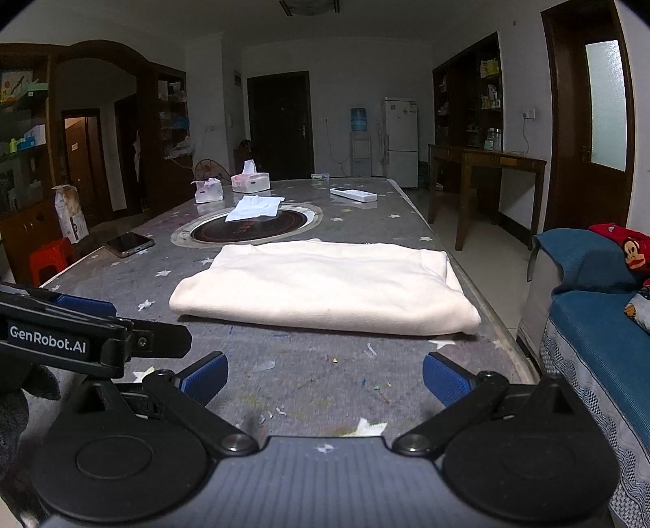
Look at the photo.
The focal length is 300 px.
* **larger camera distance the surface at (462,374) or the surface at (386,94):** surface at (386,94)
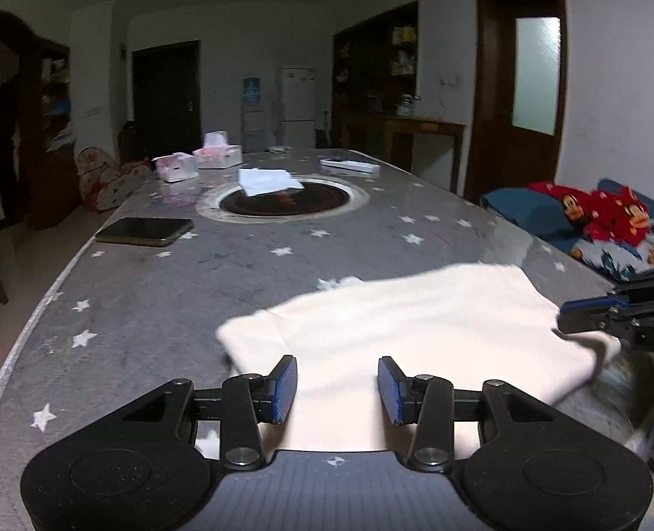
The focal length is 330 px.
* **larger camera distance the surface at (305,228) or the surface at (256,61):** surface at (256,61)
